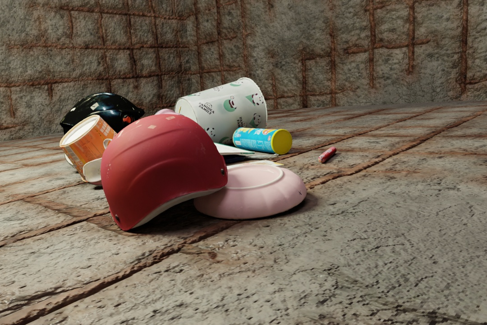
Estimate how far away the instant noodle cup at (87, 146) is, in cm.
103.5
